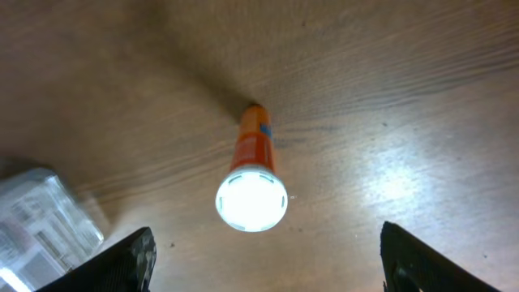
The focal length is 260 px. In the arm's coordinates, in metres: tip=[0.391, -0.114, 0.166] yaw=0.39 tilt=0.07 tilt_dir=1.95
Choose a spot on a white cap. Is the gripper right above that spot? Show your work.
White cap: pixel (251, 195)
Spot straight below the gripper: (257, 196)
Offset right in the picture ≈ -0.003 m
Offset up in the picture ≈ 0.000 m
Picture right, in the arm's axes = (cos(yaw), sin(yaw)) = (cos(0.39), sin(0.39)) = (0.925, 0.380)
Picture up, in the arm's axes = (-sin(yaw), cos(yaw)) = (-0.380, 0.925)
Move = offset right · picture right + offset up · picture up = -0.003 · (0.925, 0.380) + 0.000 · (-0.380, 0.925) = (-0.003, -0.001) m
Goal = tip + move = (0.391, -0.114) + (-0.003, -0.001) = (0.388, -0.115) m
Distance to move = √((-0.003)² + (-0.001)²) = 0.003 m
Lined up (within 0.02 m)? 0.003 < 0.02, so yes
